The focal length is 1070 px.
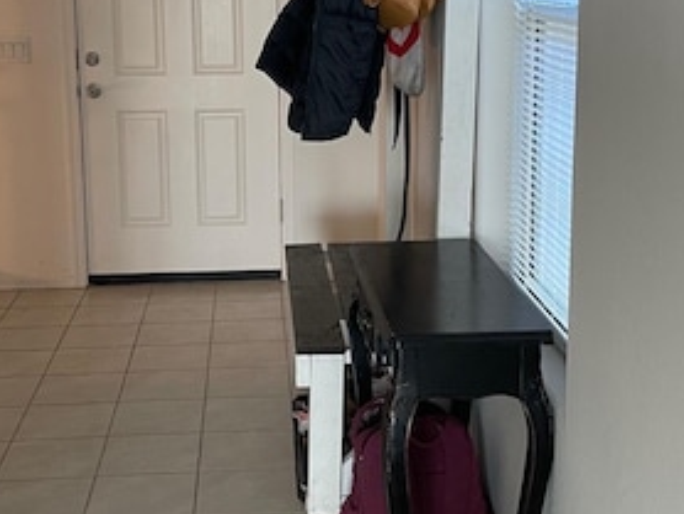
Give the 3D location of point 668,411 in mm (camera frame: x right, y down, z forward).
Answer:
(425, 200, 1436)

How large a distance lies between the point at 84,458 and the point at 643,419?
1.99m

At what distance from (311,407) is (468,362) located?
83cm

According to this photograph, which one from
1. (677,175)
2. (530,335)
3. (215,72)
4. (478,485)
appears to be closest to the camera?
(677,175)

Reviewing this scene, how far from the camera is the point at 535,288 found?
7.89ft

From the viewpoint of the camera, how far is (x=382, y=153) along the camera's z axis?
4551 millimetres

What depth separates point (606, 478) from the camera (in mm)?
1713

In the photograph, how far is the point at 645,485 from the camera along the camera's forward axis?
1.54 metres

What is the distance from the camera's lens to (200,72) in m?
4.62

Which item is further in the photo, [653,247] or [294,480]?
[294,480]

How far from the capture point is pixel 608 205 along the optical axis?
1.62 metres

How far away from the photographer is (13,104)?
15.0 ft

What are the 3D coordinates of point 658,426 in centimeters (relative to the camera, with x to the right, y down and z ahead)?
(42, 23, 148)

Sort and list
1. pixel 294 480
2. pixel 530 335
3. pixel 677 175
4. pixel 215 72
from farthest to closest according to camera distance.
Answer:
pixel 215 72, pixel 294 480, pixel 530 335, pixel 677 175

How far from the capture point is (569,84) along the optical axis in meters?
2.12

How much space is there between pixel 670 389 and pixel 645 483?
0.18m

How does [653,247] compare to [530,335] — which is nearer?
[653,247]

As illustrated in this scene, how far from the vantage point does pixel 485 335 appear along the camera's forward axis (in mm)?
1925

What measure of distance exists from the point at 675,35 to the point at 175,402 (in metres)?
2.49

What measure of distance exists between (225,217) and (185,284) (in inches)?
13.8

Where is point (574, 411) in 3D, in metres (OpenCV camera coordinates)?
(0.40, 0.26, 1.87)

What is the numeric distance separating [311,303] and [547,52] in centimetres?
94

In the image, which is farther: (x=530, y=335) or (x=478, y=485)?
(x=478, y=485)
